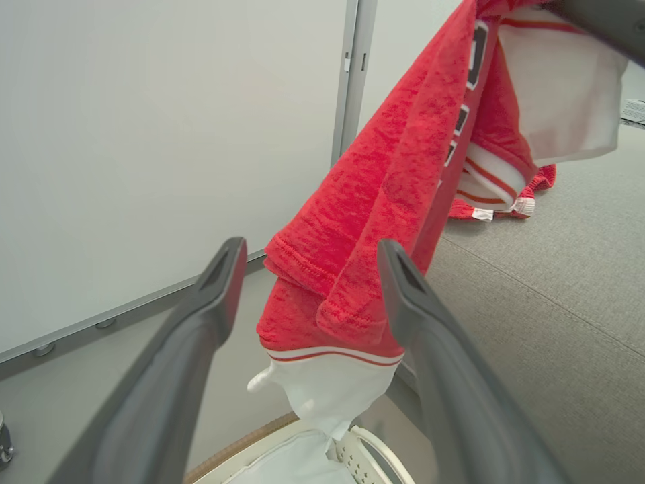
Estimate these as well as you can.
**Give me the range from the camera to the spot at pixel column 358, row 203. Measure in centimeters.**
The depth is 16.0 centimeters.

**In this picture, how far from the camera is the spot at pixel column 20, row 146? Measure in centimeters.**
The spot at pixel column 20, row 146 sits about 38.4 centimeters away.

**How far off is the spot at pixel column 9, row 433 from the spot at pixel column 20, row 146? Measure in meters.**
Around 0.421 meters, point to point.

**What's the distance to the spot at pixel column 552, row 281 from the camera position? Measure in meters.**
Its depth is about 0.379 meters.

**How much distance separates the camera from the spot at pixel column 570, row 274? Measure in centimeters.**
It's about 37.8 centimeters away.

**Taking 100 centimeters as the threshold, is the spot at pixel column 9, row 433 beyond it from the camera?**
Nope.

